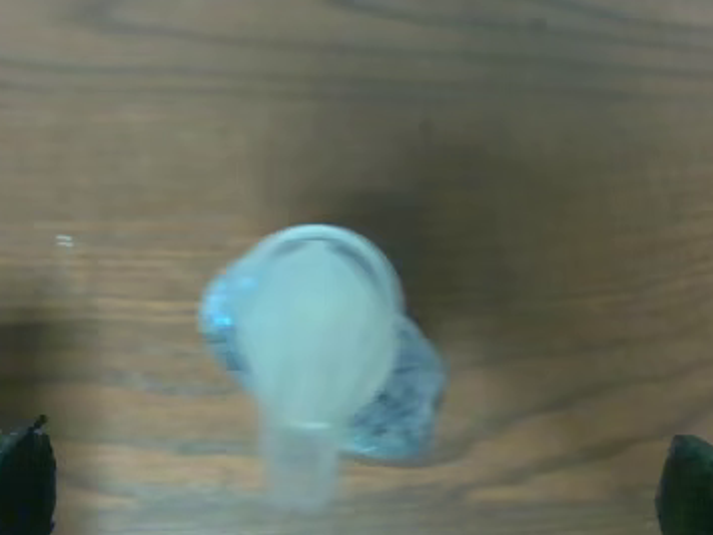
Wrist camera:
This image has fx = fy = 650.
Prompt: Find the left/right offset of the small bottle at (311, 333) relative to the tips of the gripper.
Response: 0.8 centimetres to the left or so.

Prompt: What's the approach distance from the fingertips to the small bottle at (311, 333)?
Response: 4.8 centimetres ahead.

